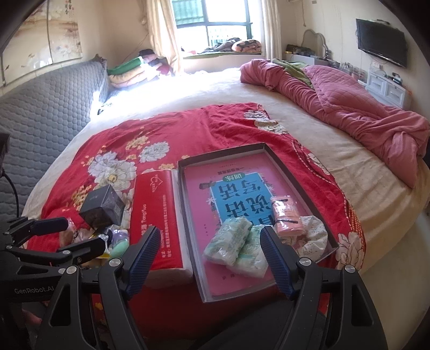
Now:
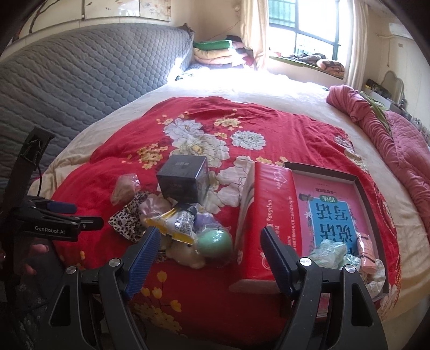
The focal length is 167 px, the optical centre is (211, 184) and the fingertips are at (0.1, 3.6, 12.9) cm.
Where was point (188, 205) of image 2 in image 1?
[106, 229]
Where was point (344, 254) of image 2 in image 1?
[250, 227]
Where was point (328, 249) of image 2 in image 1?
[224, 228]
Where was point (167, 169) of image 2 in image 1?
[85, 206]
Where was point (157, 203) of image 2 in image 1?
[85, 235]
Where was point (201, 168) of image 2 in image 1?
[106, 195]
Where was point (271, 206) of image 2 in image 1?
[145, 209]
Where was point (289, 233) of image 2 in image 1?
[162, 227]
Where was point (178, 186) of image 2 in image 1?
[95, 216]
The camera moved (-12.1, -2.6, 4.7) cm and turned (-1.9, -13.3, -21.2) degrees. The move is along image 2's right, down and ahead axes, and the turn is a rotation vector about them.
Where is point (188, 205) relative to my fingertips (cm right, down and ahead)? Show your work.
In image 1: (106, 229)
Lens distortion: too large to triangulate
Estimated depth: about 25.8 cm
Right of the camera: about -3.6 cm
Down from the camera: about 3.4 cm
Offset = (right, down, depth) - fingertips = (-3.6, 3.4, 25.8) - (0.1, 3.6, 12.9) = (-3.7, -0.2, 12.9) cm
Would the fingertips close on that exact spot? no
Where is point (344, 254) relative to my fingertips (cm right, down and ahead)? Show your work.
In image 1: (250, 227)
Lens distortion: too large to triangulate
Estimated depth: about 17.6 cm
Right of the camera: about 20.3 cm
Down from the camera: about 10.8 cm
Offset = (right, down, depth) - fingertips = (20.3, 10.8, 17.6) - (0.1, 3.6, 12.9) = (20.2, 7.2, 4.7) cm
Would the fingertips close on that exact spot? no
